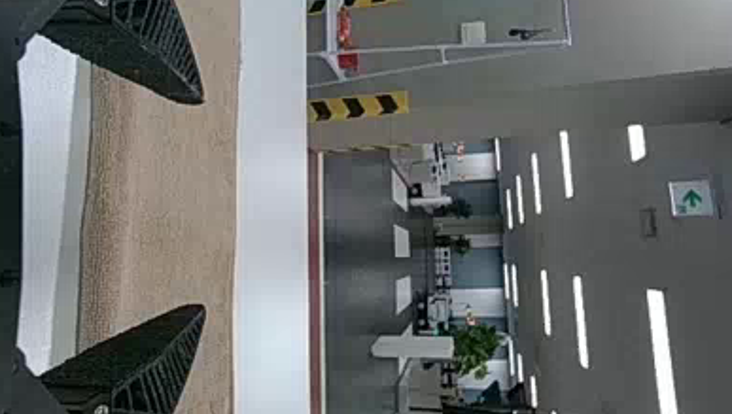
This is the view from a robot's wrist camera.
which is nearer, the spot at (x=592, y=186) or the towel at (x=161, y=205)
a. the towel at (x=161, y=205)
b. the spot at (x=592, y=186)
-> a. the towel at (x=161, y=205)
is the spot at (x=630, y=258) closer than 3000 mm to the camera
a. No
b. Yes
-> a. No
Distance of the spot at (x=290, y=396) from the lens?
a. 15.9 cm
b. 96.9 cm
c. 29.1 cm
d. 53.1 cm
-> d. 53.1 cm
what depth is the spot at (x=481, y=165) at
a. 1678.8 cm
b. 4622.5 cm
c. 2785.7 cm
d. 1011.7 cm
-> d. 1011.7 cm
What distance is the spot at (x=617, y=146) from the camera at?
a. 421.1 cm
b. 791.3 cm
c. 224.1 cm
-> a. 421.1 cm
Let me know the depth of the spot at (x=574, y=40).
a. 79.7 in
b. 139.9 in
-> a. 79.7 in
